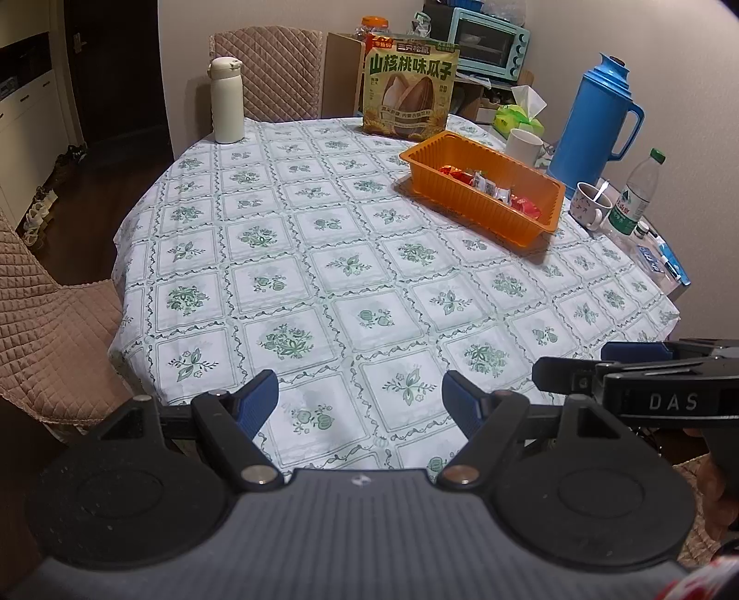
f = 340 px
Camera distance of pixel (135, 429)?
8 centimetres
Is pixel (517, 410) set back farther from the camera than the floral tablecloth at (324, 277)?
no
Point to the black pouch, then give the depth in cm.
black pouch not visible
At which pixel can you see a blue thermos jug, and how far away, in cm?
(596, 116), 53 centimetres
Estimate the real-world distance between pixel (219, 304) and the white flask at (227, 106).
46 centimetres
